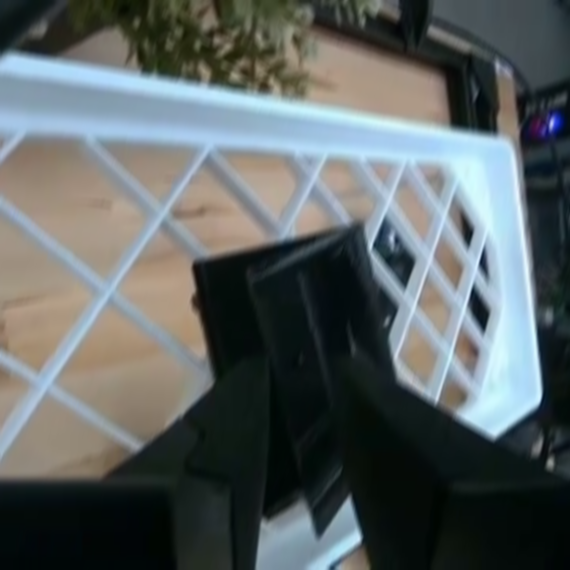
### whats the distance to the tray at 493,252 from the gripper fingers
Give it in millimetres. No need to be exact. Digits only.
188

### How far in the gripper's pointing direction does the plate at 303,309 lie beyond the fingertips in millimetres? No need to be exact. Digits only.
27

